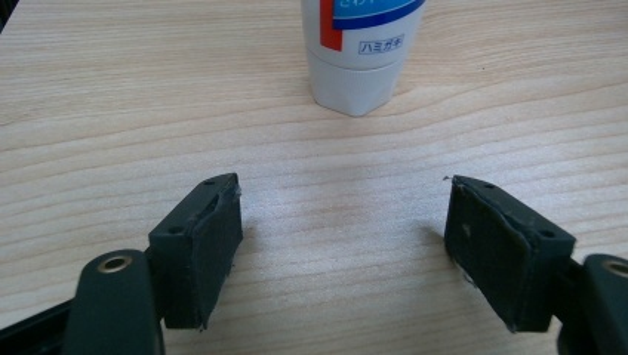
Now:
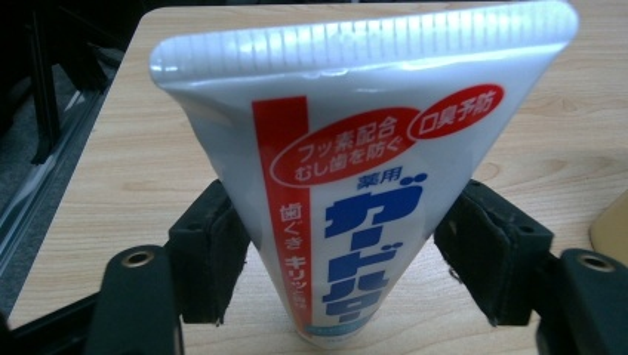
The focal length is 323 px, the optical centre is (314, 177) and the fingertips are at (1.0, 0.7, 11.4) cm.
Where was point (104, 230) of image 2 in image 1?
[74, 25]
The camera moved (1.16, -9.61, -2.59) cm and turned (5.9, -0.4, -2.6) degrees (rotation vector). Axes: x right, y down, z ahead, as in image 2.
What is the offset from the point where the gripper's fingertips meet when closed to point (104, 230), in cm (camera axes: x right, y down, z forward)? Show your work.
Same point in image 1: (74, 25)
Lens distortion: small
Without the rotation = (74, 25) rotated by (-5.9, 0.4, 2.6) degrees = (94, 55)
Parallax in y = 55 - 230 = -175 px
Pixels from centre = 55 - 177 = -122 px
Depth = (focal length * move down - pixels from centre * move ahead) / parallax = (323 * (-9.61) - (-122) * (-2.59)) / (-175) = (-3104.03 - 315.98) / (-175) = -3420.01 / (-175) = 19.5 cm
Right of the camera = (x - centre x) * depth / focal length = (104 - 314) * 19.5 / 323 = -12.7 cm
Down from the camera = (y - centre y) * depth / focal length = (230 - 177) * 19.5 / 323 = 3.2 cm
Offset = (right, down, depth) - fingertips = (-12.7, 3.2, 19.5) - (1.0, 0.7, 11.4) = (-13.7, 2.5, 8.1) cm
If I closed now, would that point be between the fingertips? no
